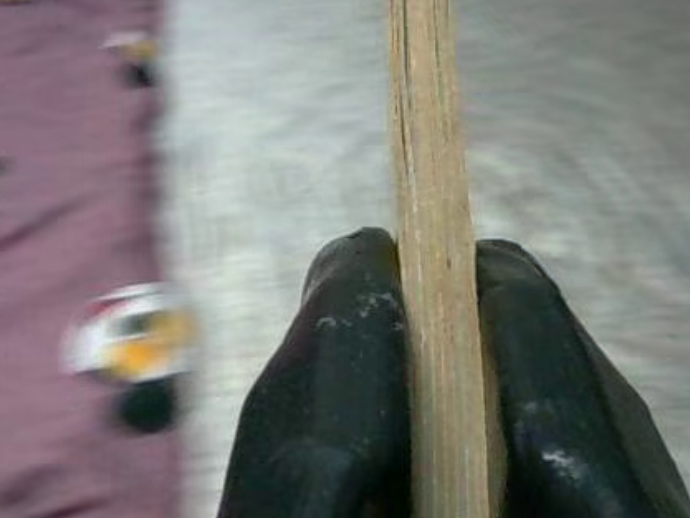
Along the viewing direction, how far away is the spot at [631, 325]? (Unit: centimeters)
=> 52.4 cm
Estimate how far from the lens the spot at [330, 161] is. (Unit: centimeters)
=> 70.6 cm
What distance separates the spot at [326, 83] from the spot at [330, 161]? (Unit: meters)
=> 0.168 m
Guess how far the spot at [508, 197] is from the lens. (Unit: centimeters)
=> 65.1 cm
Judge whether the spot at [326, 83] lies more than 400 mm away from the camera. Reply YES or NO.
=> YES
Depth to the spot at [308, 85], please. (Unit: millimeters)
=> 826 mm
